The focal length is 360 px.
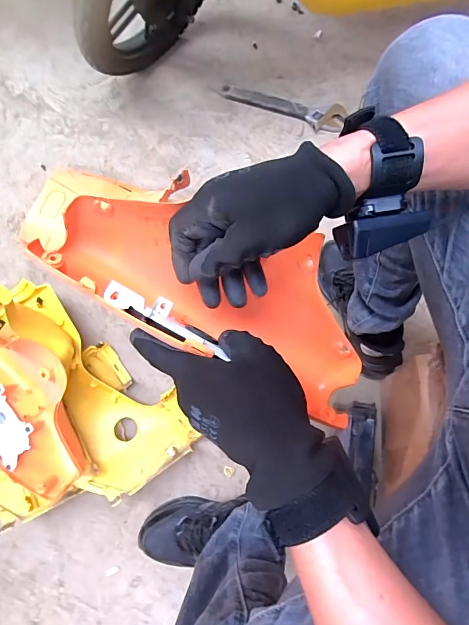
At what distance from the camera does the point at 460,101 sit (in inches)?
9.70

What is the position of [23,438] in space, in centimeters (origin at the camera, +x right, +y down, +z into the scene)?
(-33.0, 19.7, 56.7)

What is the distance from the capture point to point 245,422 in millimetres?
224

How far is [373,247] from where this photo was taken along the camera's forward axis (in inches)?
11.04

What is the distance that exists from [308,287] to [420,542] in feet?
0.753

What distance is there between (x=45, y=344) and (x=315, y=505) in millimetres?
537

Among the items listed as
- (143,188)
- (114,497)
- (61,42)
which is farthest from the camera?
(61,42)

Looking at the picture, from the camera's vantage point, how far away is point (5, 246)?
0.805m

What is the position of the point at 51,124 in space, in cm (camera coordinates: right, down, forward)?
(-43.4, -44.6, 85.9)

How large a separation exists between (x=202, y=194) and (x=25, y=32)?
3.419ft

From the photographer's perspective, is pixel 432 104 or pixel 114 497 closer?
pixel 432 104

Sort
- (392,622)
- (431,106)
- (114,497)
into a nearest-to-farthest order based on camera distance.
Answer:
(392,622), (431,106), (114,497)

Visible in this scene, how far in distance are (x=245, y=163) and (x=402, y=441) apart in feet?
2.115

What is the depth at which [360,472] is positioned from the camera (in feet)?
1.952

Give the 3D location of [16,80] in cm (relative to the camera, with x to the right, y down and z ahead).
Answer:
(-54.0, -57.3, 89.7)

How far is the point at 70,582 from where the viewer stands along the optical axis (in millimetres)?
622

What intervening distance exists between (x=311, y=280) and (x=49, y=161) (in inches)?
29.95

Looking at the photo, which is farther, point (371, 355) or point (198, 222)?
point (371, 355)

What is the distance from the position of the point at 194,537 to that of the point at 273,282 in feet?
1.446

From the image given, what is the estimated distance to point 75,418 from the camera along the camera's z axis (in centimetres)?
63.6

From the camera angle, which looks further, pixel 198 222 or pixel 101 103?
pixel 101 103

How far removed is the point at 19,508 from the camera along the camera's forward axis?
599 mm

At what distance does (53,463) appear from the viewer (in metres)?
0.581
